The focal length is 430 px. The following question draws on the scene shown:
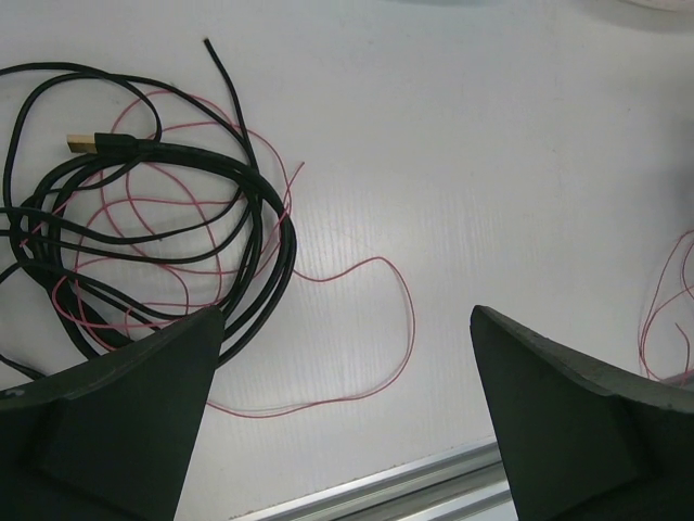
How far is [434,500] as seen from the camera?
32.5 cm

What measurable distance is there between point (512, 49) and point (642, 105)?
15.3 cm

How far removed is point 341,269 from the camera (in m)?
0.290

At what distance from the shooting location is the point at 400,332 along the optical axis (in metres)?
0.308

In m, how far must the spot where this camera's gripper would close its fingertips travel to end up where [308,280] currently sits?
0.135

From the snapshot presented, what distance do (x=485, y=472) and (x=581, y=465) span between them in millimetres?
302

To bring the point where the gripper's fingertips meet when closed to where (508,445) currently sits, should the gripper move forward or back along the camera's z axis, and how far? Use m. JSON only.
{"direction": "back", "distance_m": 0.033}

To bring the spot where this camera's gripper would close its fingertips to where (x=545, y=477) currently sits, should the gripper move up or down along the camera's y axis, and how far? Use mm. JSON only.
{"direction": "down", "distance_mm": 30}

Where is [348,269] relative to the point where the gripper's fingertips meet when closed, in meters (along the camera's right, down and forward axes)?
(0.001, -0.015, 0.142)

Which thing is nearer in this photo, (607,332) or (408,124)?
(408,124)

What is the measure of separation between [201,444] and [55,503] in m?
0.210

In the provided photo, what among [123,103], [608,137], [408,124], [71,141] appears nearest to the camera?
[71,141]

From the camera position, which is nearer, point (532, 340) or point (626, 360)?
point (532, 340)

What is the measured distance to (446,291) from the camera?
32.0cm

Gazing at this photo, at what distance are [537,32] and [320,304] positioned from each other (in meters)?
0.282

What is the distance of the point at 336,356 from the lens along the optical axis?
0.955 feet

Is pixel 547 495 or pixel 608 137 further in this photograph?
pixel 608 137

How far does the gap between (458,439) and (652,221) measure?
10.89 inches

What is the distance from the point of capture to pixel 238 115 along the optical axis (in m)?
0.261

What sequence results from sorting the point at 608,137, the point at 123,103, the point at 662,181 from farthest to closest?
the point at 662,181 → the point at 608,137 → the point at 123,103

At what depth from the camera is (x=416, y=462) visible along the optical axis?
0.318 meters

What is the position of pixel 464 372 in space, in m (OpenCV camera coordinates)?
(0.089, 0.082, 0.329)

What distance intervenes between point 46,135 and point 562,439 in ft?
0.896

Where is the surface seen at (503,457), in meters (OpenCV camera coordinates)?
(0.044, 0.054, 0.120)

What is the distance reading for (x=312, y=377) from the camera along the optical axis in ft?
0.938

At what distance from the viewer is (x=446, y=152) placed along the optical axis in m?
0.316

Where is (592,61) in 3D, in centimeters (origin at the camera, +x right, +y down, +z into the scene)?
(21.1, -17.8, 36.4)
